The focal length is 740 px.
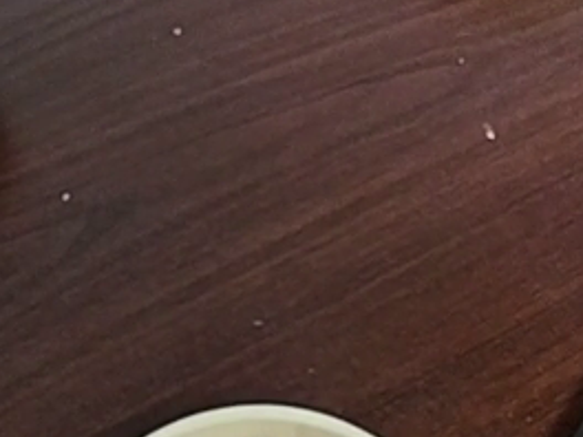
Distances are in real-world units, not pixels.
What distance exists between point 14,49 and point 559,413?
0.346 meters

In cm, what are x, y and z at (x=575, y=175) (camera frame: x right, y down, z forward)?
(13.1, -2.1, 32.7)

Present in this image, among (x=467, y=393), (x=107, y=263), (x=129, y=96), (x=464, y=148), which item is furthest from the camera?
(x=129, y=96)

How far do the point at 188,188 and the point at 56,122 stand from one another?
89mm

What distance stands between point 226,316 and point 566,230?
0.150 m

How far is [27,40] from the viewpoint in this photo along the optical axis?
1.347 ft

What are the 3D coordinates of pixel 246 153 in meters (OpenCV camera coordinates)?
(-0.021, -0.030, 0.344)

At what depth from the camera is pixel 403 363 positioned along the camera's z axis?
275 millimetres

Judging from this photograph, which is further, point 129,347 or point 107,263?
point 107,263

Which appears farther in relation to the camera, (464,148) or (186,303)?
(464,148)

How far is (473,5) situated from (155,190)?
21.0 cm

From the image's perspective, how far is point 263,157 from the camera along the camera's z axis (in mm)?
341

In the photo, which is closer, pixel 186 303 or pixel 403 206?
pixel 186 303

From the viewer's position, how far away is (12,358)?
0.284 metres

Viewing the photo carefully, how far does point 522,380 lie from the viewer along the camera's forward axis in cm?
26.7

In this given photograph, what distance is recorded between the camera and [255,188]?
12.99 inches

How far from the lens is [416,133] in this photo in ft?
1.135

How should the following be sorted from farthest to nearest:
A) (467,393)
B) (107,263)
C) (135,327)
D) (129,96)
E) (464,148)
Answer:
(129,96) → (464,148) → (107,263) → (135,327) → (467,393)

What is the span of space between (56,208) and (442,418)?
0.638 ft

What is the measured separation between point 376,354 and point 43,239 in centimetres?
15.6

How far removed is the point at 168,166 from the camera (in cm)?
34.2

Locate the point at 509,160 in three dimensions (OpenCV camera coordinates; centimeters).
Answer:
(10.0, -2.8, 33.3)

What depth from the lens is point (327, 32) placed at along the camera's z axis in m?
0.395
